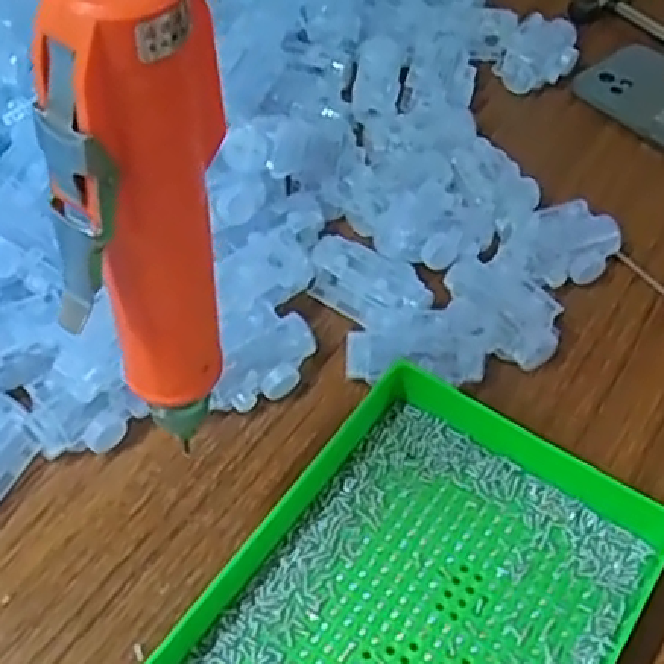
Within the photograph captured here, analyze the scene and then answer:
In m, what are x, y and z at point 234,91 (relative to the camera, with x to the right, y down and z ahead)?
(-0.059, -0.146, 0.543)

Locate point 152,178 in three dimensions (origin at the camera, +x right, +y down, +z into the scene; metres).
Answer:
(-0.048, -0.041, 0.241)

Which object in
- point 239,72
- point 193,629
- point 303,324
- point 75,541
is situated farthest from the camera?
point 239,72

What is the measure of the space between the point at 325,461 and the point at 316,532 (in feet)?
0.111

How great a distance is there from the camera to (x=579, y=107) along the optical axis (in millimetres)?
604

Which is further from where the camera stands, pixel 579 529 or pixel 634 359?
pixel 634 359

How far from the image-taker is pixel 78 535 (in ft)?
1.353

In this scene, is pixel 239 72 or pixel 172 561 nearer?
pixel 172 561

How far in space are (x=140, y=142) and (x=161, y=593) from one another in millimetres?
235

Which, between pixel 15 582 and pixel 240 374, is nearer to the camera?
pixel 15 582

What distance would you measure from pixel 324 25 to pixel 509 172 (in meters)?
0.162

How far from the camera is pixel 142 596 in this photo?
0.396 meters

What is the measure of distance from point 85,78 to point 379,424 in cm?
26.3

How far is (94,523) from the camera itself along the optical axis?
0.416 meters

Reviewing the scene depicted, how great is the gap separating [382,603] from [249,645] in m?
0.057

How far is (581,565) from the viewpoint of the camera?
0.395 m

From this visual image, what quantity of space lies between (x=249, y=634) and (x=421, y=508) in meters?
0.093

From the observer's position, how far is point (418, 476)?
1.378 feet

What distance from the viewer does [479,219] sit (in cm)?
51.0

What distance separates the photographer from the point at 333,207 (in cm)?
52.2

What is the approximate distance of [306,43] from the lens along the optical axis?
0.587 metres

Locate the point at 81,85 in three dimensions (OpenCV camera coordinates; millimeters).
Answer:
(-58, -57, 208)

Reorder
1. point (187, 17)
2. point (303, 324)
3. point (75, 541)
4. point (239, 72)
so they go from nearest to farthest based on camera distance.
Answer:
point (187, 17)
point (75, 541)
point (303, 324)
point (239, 72)
